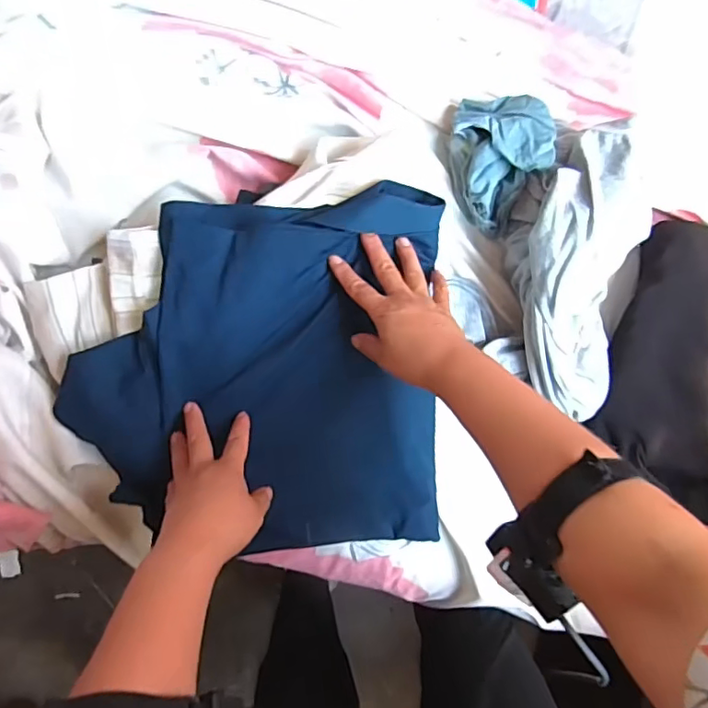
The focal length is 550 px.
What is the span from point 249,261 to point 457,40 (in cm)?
35.1

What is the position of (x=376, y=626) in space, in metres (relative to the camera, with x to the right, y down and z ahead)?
(0.053, 0.611, 1.224)

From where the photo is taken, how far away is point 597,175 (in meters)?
0.51

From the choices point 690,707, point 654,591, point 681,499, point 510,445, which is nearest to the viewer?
point 690,707

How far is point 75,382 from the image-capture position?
0.53 meters

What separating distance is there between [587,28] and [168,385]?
60.5 centimetres

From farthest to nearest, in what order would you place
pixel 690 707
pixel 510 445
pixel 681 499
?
1. pixel 681 499
2. pixel 510 445
3. pixel 690 707

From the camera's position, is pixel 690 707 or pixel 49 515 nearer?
pixel 690 707

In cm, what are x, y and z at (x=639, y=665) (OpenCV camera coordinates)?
(15.1, 16.4, 27.6)

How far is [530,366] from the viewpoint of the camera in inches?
22.11

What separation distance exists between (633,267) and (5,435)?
68.8 centimetres

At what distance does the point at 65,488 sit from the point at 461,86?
1.946ft

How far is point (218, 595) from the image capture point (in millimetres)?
1120

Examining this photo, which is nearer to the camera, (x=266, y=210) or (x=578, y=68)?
(x=266, y=210)

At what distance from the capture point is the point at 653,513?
11.44 inches

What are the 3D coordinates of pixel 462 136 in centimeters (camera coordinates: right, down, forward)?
(11.5, -22.6, 57.2)

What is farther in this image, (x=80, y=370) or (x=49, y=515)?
(x=49, y=515)

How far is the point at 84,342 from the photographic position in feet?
1.79

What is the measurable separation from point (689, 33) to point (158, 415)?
722 mm

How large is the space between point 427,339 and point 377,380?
11.3 centimetres

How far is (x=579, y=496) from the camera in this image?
31.8cm

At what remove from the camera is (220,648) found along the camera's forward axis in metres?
1.11

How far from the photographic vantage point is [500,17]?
1.993 feet
